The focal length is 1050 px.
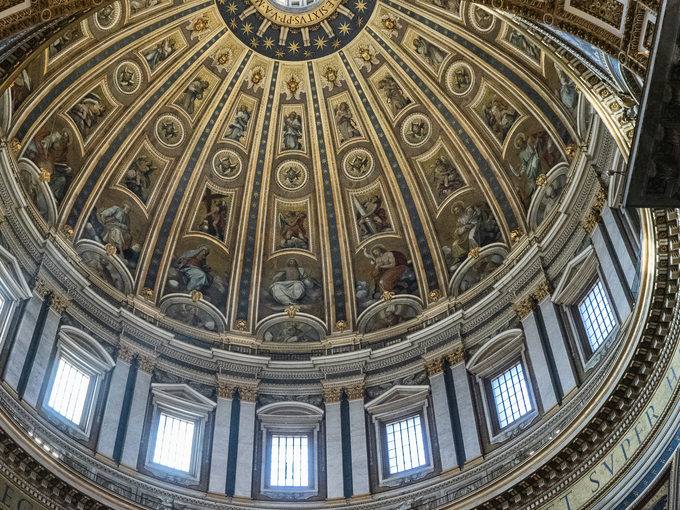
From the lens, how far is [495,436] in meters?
25.8

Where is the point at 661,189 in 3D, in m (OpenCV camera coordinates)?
(4.23, -0.85, 14.11)

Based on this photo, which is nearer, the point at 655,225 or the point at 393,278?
the point at 655,225

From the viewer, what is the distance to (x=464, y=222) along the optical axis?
1262 inches

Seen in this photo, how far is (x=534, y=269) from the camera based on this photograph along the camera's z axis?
92.1 feet

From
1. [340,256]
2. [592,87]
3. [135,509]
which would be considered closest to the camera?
[592,87]

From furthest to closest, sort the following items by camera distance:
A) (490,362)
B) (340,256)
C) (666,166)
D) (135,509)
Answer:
(340,256)
(490,362)
(135,509)
(666,166)

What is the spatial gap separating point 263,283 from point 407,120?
22.6 ft

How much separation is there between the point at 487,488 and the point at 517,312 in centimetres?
597

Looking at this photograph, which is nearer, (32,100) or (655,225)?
(655,225)

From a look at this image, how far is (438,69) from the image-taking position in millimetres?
32968

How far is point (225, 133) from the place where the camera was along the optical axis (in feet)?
112

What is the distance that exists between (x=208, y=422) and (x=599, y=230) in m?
11.5

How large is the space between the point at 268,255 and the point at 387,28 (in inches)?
321

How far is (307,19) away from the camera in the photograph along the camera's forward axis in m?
34.2

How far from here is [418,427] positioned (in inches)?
1104

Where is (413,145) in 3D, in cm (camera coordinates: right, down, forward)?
(231, -343, 3355)

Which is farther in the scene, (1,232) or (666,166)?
(1,232)

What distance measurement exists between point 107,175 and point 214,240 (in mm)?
4023

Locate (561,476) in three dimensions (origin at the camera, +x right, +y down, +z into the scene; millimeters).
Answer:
(4657, 4674, 22175)

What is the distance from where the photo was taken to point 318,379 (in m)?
30.5

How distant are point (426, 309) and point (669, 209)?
1521 centimetres

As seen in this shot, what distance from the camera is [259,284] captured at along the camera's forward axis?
33.1 meters
